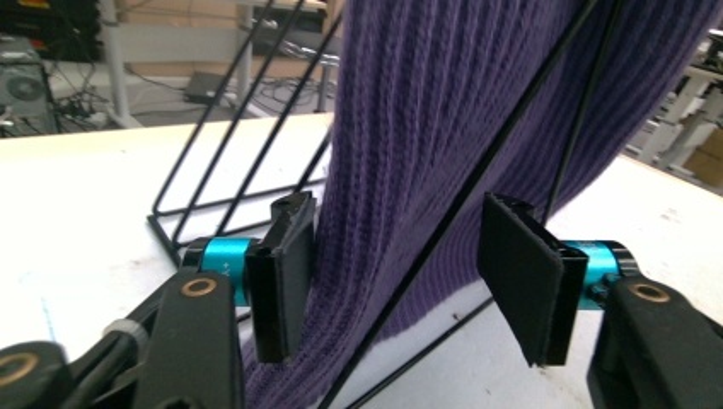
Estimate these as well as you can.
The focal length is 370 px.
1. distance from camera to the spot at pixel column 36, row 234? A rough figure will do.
About 198 mm.
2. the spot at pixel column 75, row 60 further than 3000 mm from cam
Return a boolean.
False
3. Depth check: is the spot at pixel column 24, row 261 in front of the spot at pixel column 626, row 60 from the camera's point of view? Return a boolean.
False
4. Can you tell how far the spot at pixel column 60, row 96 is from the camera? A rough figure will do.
About 1706 mm.
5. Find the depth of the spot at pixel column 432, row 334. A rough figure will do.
About 196 mm.
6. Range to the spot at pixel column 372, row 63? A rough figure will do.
About 82 mm.
